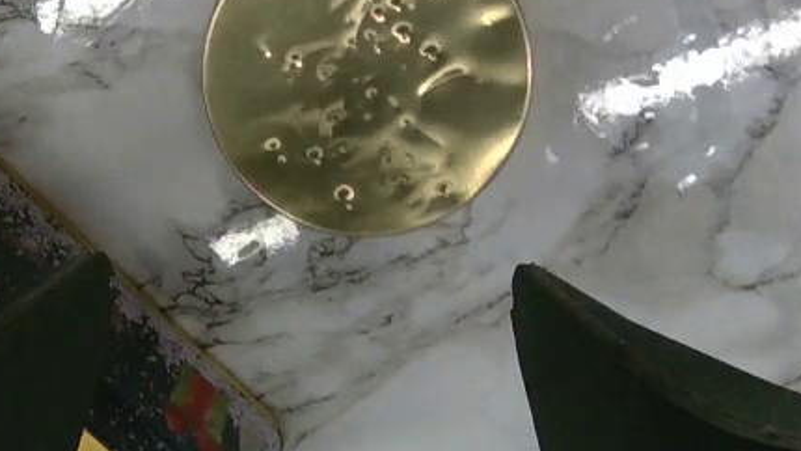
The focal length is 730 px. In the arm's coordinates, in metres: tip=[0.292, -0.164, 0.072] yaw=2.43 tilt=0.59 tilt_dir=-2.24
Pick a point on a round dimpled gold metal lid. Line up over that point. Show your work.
Round dimpled gold metal lid: pixel (366, 60)
Where the gripper would land: (317, 211)
Offset right in the picture ≈ 0.013 m
Offset up in the picture ≈ 0.040 m
Picture right, in the arm's axes = (cos(yaw), sin(yaw)) = (cos(2.43), sin(2.43)) = (-0.757, 0.653)
Picture up, in the arm's axes = (-sin(yaw), cos(yaw)) = (-0.653, -0.757)
Move = offset right × picture right + offset up × picture up = 0.013 × (-0.757, 0.653) + 0.040 × (-0.653, -0.757) = (-0.036, -0.022) m
Target = tip + move = (0.292, -0.164) + (-0.036, -0.022) = (0.256, -0.186) m
Distance to move = √((-0.036)² + (-0.022)²) = 0.042 m
Lined up to begin with (within 0.02 m)? 0.042 ≥ 0.02, so no
